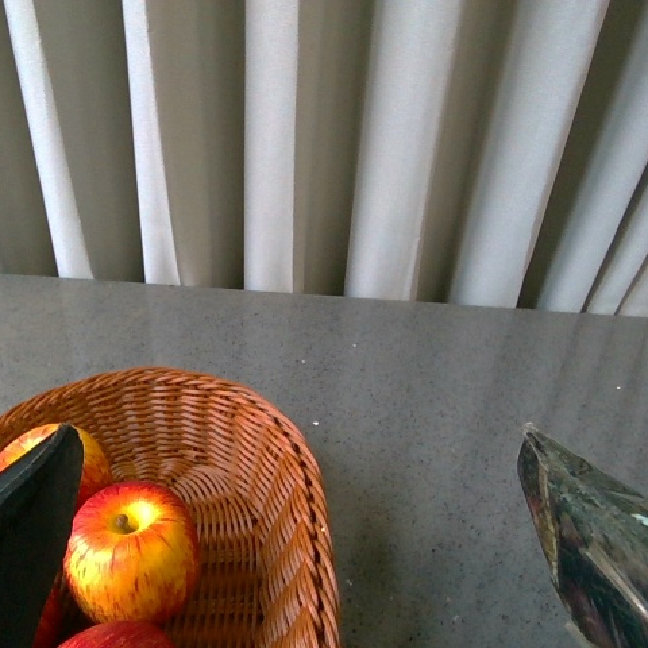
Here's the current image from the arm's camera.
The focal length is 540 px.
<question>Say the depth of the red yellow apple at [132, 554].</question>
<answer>~26.1 centimeters</answer>
